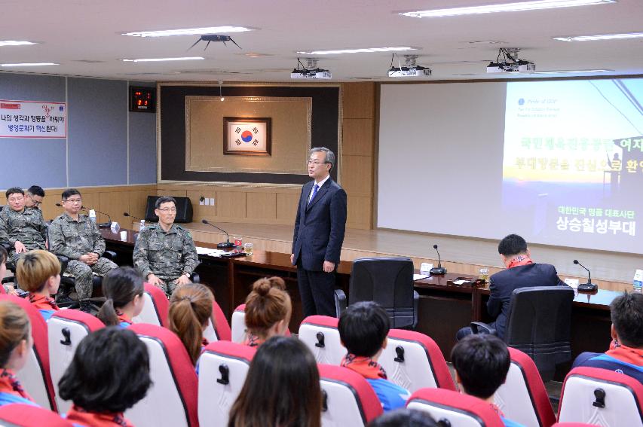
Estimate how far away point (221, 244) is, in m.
7.203
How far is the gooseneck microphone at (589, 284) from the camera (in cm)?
547.7
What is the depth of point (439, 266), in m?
5.996
